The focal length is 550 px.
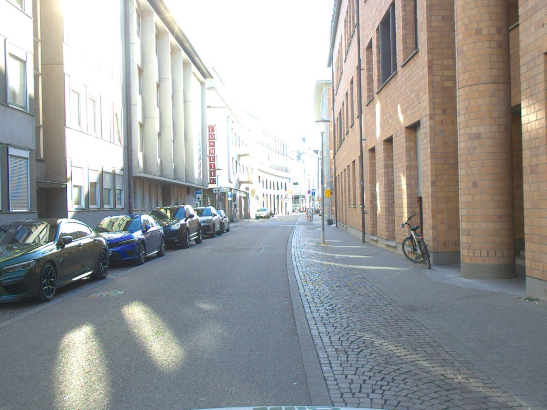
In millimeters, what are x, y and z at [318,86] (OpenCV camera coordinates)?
(4734, -12011, 58579)

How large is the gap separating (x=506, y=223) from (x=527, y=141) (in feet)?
7.53

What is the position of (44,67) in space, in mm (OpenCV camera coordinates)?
(-7690, -4392, 18445)

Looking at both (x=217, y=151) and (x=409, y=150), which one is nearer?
(x=409, y=150)

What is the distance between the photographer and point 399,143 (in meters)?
16.3

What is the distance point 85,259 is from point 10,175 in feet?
14.7

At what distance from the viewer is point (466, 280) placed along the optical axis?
33.5ft

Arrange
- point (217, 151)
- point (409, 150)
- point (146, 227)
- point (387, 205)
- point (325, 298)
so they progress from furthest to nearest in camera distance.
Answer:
point (217, 151) → point (387, 205) → point (146, 227) → point (409, 150) → point (325, 298)

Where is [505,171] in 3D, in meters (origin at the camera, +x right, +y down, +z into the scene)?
(4.40, -0.61, 10.49)

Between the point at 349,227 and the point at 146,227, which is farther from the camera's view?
the point at 349,227

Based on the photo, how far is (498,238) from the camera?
10.2 metres

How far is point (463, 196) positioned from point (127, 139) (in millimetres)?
18106

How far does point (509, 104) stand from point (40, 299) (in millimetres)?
9226

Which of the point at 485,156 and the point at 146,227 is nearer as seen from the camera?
the point at 485,156

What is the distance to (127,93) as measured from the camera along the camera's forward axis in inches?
1008

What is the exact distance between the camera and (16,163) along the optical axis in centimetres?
1489

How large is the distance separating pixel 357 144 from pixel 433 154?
11864 mm

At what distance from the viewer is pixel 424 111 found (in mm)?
13682

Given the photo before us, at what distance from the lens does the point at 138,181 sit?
90.1ft

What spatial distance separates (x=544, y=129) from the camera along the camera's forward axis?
8113 mm

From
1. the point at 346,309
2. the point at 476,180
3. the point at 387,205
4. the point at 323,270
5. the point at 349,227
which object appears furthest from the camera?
the point at 349,227

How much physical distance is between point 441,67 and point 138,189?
18036 millimetres

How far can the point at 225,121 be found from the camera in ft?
191
